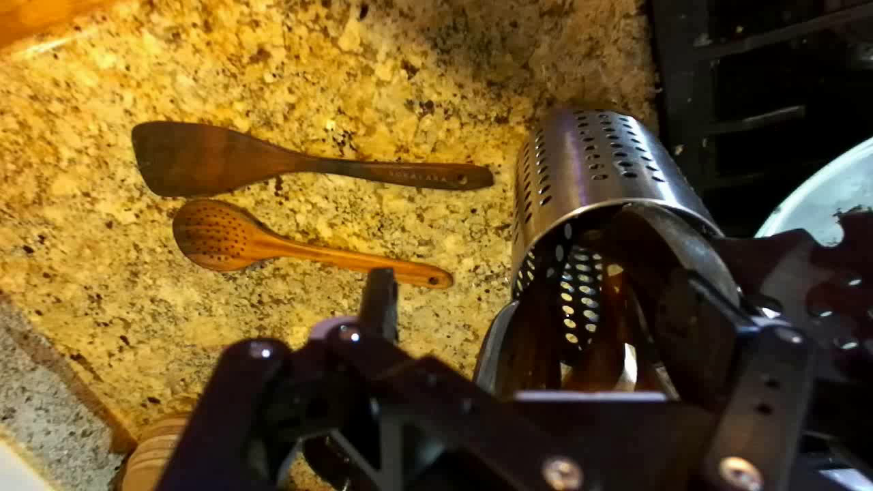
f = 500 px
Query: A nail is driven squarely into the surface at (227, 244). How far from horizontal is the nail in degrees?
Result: 89 degrees
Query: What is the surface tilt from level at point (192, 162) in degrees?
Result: 2 degrees
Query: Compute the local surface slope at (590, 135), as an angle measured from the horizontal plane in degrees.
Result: 89 degrees
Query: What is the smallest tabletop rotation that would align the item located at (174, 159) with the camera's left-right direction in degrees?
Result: 3 degrees
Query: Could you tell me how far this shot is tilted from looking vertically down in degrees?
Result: 33 degrees
